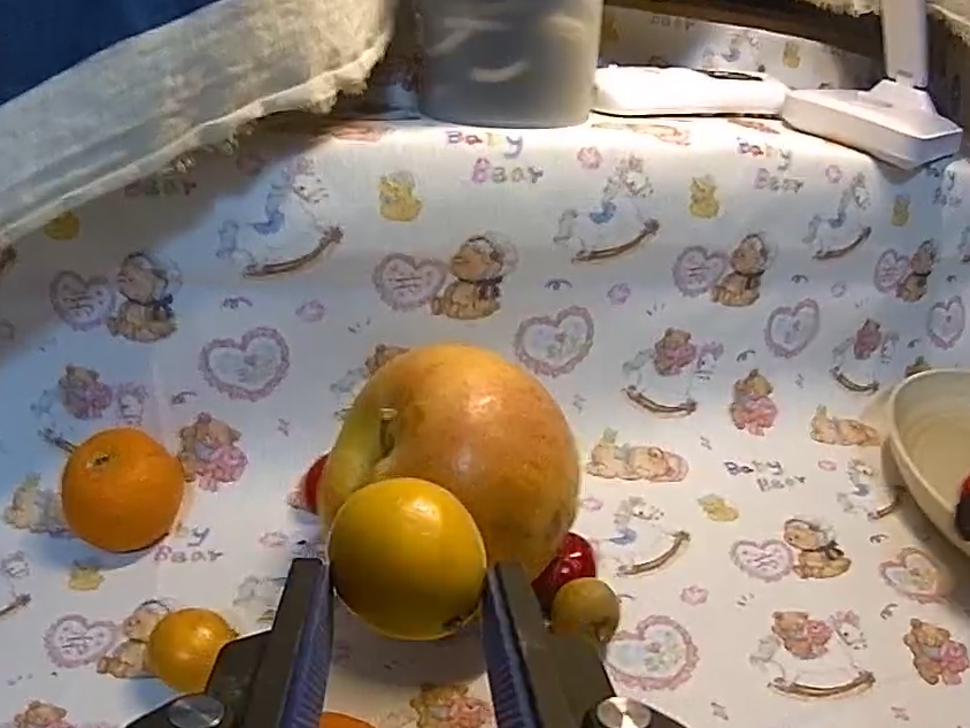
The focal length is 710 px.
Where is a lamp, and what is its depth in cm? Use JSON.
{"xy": [891, 120], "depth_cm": 27.0}
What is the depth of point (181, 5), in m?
0.19
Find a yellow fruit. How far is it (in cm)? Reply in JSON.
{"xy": [405, 551], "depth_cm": 11.6}
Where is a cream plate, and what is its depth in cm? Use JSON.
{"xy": [948, 421], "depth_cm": 31.2}
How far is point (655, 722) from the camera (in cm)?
7.3
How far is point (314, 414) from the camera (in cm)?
30.2
